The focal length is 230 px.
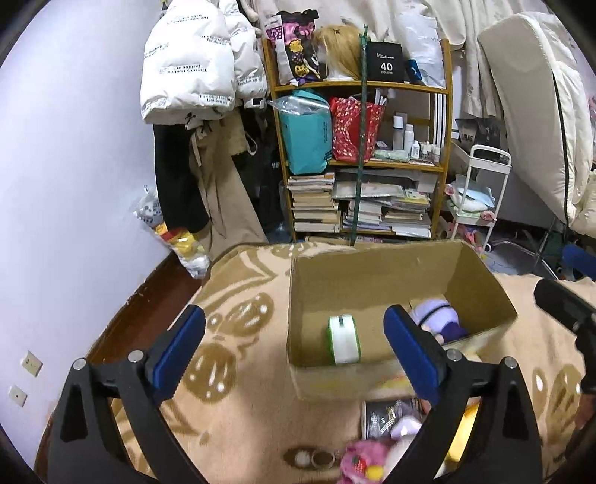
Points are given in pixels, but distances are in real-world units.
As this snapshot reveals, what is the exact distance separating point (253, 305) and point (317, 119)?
67.2 centimetres

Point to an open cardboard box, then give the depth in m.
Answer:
(372, 271), 0.284 m

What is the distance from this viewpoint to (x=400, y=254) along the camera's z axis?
270mm

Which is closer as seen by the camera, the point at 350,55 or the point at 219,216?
the point at 350,55

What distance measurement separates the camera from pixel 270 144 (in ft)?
3.23

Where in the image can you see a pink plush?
(359,462)

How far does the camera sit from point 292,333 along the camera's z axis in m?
0.20

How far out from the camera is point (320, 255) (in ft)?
0.89

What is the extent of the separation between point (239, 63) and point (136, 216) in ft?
2.35

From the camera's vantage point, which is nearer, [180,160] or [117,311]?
[180,160]

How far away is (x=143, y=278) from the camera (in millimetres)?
955

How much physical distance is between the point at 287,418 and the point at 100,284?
0.97m

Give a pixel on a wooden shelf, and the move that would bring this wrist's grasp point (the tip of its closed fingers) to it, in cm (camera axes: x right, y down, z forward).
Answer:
(397, 165), offset (40.4, -33.9, 67.3)

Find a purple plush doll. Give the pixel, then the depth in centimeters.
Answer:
(440, 319), 22.5 centimeters

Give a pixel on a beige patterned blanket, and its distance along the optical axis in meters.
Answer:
[242,409], 0.221 meters

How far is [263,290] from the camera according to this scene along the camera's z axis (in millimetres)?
387

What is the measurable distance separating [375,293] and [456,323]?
0.411 feet

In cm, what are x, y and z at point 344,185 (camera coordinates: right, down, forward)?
(21.0, -24.4, 94.8)

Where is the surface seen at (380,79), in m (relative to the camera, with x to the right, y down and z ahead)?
(0.309, -0.594, 0.635)

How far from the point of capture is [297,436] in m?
0.19

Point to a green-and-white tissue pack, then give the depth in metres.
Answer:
(343, 339), 0.207 metres

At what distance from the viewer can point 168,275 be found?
108.3 centimetres

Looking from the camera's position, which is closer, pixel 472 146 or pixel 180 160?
pixel 472 146
